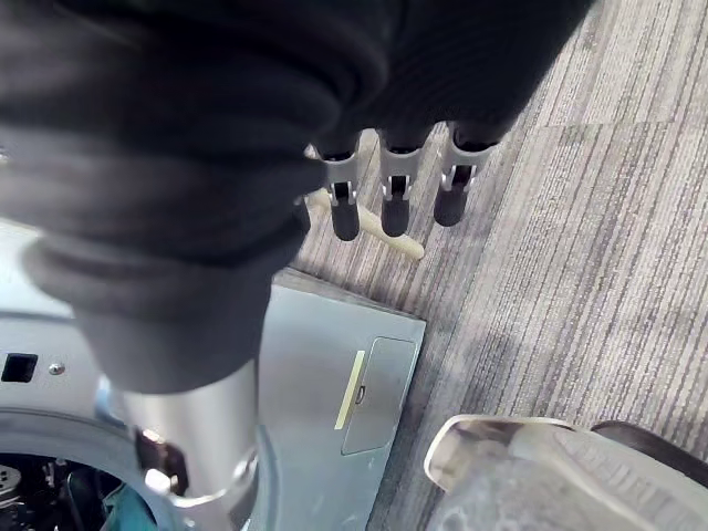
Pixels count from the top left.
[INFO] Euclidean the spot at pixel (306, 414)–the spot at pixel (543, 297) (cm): 31.3
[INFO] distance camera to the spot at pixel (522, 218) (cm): 46.6
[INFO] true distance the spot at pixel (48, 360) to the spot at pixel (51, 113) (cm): 22.7
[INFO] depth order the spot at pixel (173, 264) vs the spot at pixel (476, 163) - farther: spot at pixel (476, 163)
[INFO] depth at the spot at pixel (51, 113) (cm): 4.1
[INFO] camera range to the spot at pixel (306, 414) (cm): 36.1
